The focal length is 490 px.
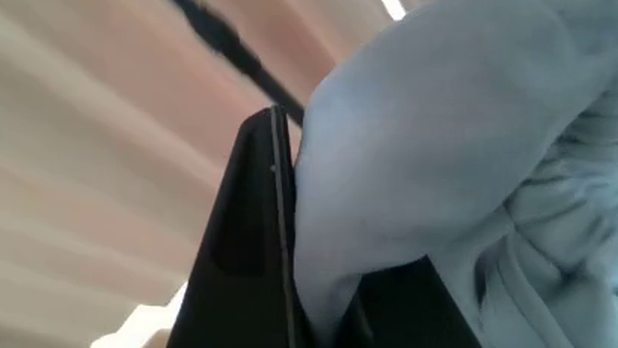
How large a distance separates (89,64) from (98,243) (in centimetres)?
45.0

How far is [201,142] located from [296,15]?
0.270 m

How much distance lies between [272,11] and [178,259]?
2.133 feet

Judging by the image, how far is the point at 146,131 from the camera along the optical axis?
2.475ft

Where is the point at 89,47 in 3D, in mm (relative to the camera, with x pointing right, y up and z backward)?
(-290, 168, -609)

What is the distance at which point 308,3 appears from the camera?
0.682m

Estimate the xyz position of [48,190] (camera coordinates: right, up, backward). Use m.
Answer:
(-0.447, -0.029, -0.795)

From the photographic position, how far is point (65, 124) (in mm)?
692

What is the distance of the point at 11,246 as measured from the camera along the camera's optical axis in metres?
0.877

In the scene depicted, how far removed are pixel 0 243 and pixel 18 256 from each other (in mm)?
56

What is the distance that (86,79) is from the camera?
0.641 m

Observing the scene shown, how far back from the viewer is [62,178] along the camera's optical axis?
0.784m

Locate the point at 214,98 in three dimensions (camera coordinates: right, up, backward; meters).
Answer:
(-0.149, 0.119, -0.751)

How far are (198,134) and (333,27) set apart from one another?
0.281m

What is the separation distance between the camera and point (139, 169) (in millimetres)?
820

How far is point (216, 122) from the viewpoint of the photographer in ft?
2.621

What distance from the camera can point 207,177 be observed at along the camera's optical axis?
35.14 inches

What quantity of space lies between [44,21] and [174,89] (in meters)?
0.208
